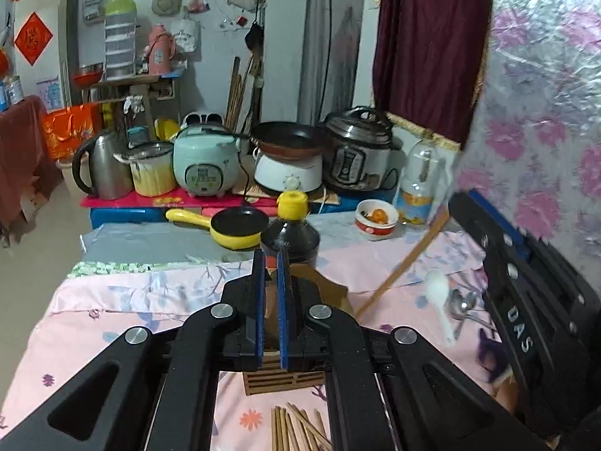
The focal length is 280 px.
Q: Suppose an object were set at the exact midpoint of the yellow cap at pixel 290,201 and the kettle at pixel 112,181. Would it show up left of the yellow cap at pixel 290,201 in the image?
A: Yes
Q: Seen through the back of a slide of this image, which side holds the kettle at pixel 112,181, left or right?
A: Right
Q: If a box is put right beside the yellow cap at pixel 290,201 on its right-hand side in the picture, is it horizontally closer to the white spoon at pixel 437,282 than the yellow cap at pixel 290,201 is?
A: Yes
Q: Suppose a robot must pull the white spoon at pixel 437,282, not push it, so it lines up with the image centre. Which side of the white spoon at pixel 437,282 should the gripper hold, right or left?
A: Left
